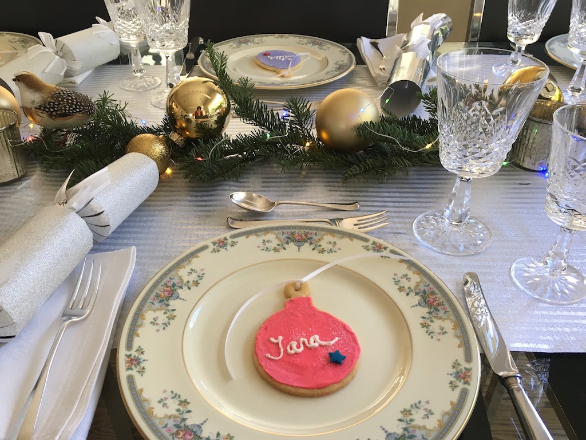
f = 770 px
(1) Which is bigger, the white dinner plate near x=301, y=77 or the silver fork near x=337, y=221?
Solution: The white dinner plate
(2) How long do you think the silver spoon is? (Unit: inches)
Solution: ~5.7 in
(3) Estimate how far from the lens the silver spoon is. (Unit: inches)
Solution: ~34.2 in
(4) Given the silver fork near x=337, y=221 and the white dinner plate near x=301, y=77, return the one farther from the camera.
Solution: The white dinner plate
